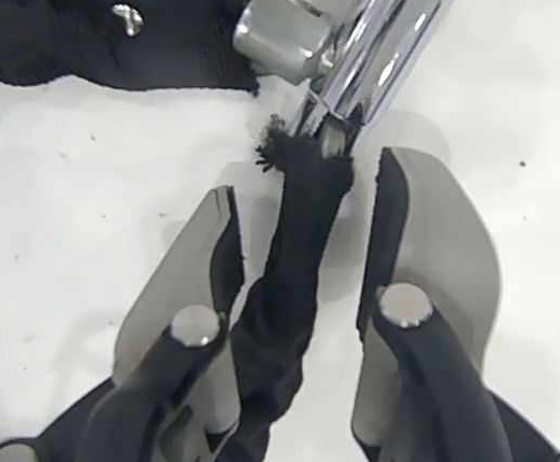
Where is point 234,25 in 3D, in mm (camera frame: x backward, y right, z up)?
(-105, -10, 42)

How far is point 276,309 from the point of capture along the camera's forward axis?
0.381ft

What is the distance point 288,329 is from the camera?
118 mm

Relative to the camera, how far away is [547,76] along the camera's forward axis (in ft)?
0.381

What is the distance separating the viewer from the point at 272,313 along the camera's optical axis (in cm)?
11.7

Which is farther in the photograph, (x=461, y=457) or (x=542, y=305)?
(x=542, y=305)

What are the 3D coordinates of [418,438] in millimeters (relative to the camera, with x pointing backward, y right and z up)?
(-70, 18, -28)

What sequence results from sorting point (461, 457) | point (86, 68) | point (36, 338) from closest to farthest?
point (461, 457) → point (86, 68) → point (36, 338)

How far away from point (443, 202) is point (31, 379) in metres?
0.153

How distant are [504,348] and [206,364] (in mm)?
110

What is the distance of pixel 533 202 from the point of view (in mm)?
132

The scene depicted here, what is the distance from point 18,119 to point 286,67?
0.247 feet

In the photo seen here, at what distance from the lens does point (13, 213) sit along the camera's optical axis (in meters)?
0.149

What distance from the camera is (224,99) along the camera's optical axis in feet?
0.417

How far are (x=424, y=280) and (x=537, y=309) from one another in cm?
8.2

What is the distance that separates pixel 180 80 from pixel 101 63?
0.055ft

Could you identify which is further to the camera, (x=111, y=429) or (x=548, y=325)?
(x=548, y=325)

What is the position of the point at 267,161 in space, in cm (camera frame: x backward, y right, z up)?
(-12.9, -0.4, 1.7)

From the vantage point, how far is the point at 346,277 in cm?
14.8

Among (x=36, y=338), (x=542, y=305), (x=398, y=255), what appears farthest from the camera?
(x=36, y=338)

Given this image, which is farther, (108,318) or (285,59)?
(108,318)

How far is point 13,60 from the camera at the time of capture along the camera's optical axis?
0.359 feet
